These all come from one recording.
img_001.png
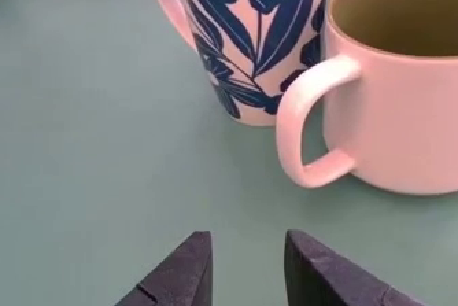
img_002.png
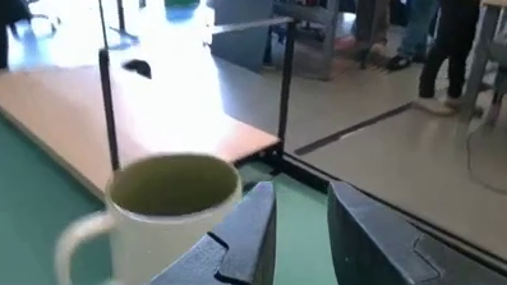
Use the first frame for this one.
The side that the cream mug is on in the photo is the right.
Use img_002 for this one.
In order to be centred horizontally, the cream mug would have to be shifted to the right.
